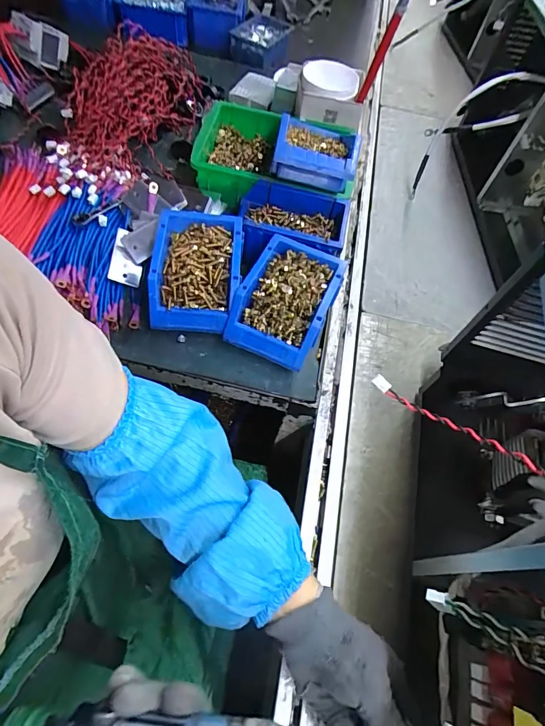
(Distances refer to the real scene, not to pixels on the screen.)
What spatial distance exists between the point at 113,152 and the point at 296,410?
0.475 metres

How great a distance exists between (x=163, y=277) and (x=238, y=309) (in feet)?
0.331

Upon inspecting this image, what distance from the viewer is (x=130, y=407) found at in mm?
304

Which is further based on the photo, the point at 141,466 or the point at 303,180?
the point at 303,180

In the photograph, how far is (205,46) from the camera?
86.5 cm

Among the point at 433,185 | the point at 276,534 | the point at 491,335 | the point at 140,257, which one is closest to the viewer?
the point at 276,534

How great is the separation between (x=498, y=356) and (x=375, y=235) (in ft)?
1.103

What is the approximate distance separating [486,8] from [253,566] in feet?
4.202

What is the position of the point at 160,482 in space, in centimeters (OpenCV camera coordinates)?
(-9.5, 10.1, 33.5)

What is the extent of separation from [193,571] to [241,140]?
25.82 inches

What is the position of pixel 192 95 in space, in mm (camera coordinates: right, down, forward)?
(-144, -480, 712)

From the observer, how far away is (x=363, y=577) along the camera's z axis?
0.420 m

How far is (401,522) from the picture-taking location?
0.446 metres

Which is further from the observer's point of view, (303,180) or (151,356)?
(303,180)

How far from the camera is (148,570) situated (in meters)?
0.435

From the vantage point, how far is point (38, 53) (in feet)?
2.343

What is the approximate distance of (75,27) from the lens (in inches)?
31.60

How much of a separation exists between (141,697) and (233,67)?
1.002 metres

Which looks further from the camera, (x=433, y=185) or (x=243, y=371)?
(x=433, y=185)

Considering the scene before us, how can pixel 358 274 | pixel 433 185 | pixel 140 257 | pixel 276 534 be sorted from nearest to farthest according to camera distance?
pixel 276 534 → pixel 140 257 → pixel 358 274 → pixel 433 185

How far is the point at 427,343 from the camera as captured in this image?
573 mm

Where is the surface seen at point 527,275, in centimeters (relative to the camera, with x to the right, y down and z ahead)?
(22.5, -7.7, 35.0)

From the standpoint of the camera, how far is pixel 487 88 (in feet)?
2.054
